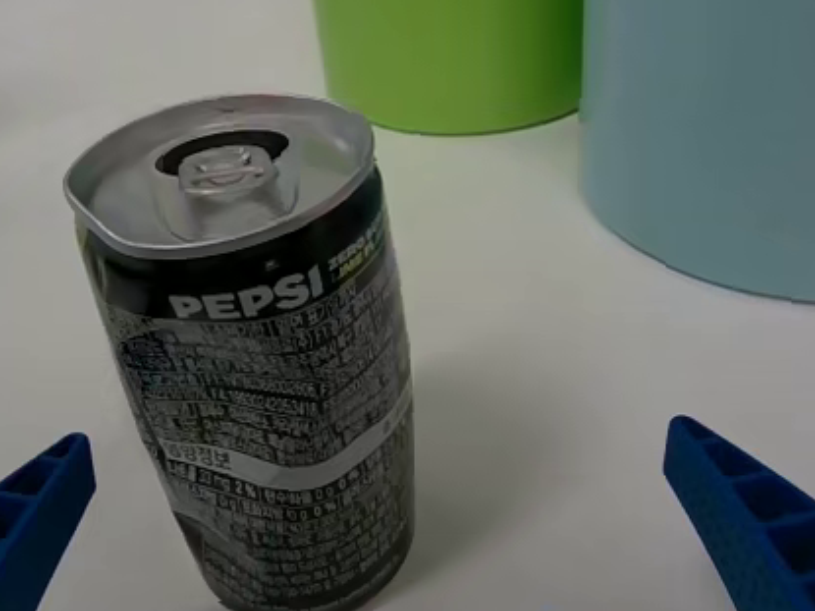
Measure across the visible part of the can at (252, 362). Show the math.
Actual size: about 5.1 cm
Endpoints: (128, 395), (402, 324)
Size in pixels = sqrt((402 - 128)^2 + (395 - 324)^2) = 283 px
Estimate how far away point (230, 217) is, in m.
0.119
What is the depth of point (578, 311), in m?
0.246
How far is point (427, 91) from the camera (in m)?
0.343
